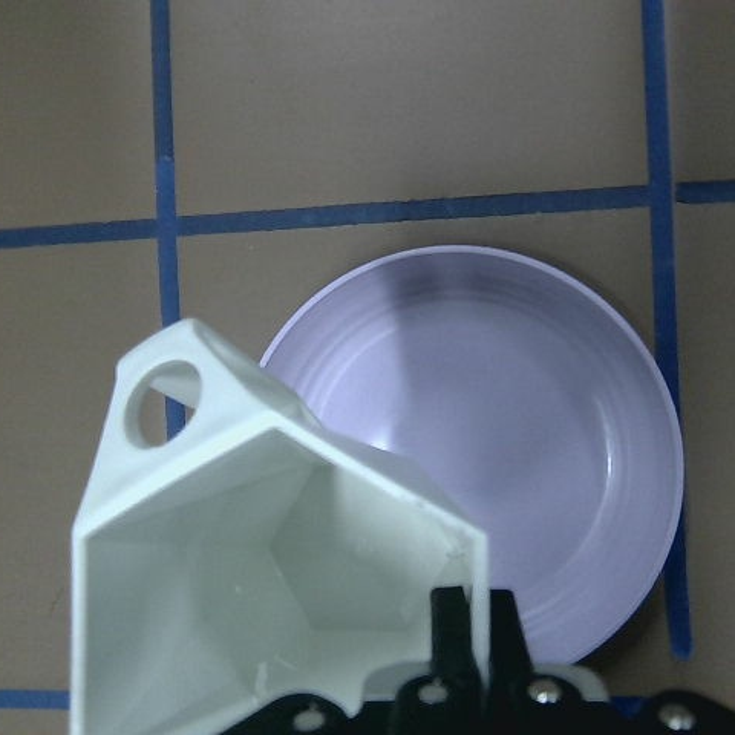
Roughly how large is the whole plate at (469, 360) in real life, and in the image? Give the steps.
True size ≈ 18.2 cm
Opposite edges: (371, 263), (658, 574)
Size in pixels = √((658 - 371)² + (574 - 263)²) = 423 px
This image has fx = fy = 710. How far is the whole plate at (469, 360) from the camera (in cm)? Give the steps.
Depth = focal length · true size / size in pixels = 710 · 18.2 / 423 = 30.5 cm
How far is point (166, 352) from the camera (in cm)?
18.3
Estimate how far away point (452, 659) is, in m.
0.125
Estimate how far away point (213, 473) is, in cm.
17.0
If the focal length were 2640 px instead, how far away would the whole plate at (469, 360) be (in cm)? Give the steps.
Depth = focal length · true size / size in pixels = 2640 · 18.2 / 423 = 113.6 cm
